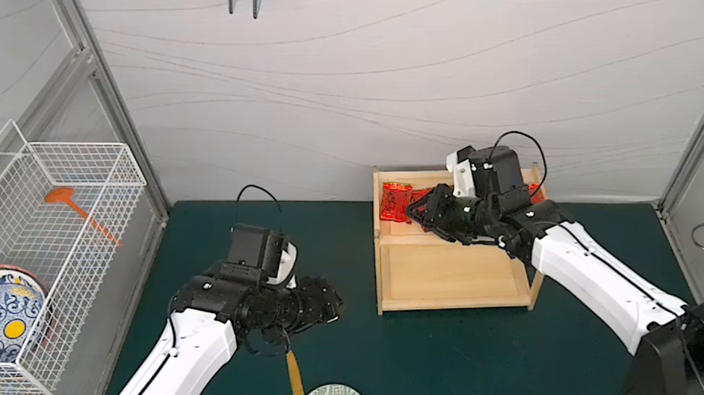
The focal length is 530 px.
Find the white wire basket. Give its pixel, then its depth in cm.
(9, 283), 62.4 cm
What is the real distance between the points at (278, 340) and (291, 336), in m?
0.028
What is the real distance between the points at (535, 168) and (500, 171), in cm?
32.7
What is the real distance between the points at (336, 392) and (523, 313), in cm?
40.6
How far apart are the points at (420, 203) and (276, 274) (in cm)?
28.3
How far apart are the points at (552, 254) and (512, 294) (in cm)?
42.5
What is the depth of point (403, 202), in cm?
91.0
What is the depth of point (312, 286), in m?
0.729
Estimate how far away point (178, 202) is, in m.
1.266
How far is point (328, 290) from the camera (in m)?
0.750
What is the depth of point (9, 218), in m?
0.734
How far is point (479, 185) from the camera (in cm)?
72.0
